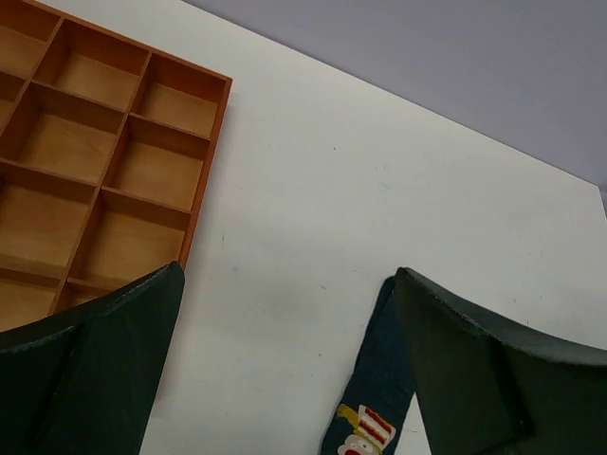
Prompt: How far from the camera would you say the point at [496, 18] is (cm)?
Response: I'd estimate 46.2 cm.

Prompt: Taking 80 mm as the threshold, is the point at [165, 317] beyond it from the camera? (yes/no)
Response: yes

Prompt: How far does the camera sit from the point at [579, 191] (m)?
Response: I'd say 0.722 m.

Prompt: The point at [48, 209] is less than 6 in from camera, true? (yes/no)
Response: no

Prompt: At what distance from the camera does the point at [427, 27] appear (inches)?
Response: I'd estimate 19.1 in.

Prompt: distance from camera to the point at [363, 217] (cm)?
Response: It's roughly 48.9 cm from the lens.

